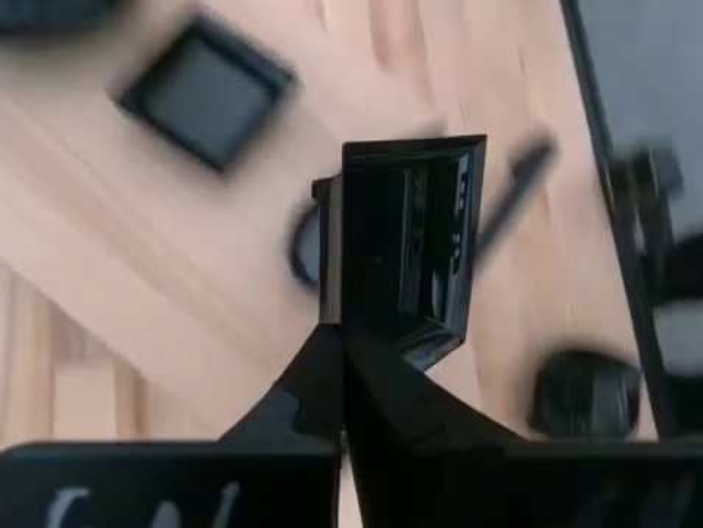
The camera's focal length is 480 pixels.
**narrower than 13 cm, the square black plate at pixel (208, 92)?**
Yes.

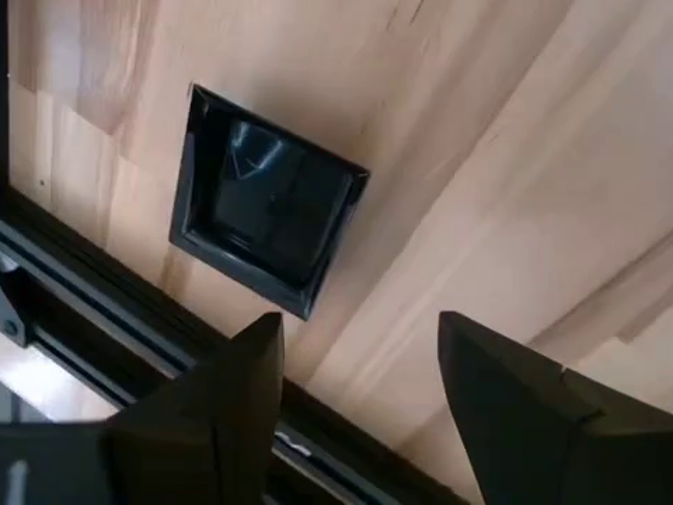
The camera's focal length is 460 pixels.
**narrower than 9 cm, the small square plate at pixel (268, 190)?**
Yes.

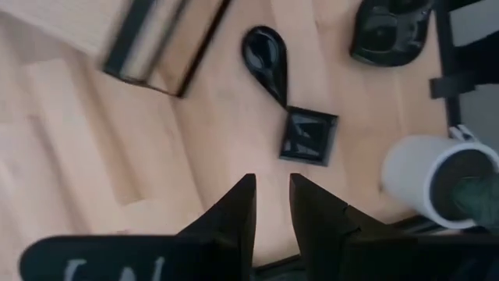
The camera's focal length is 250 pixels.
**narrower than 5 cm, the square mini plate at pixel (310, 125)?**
No.

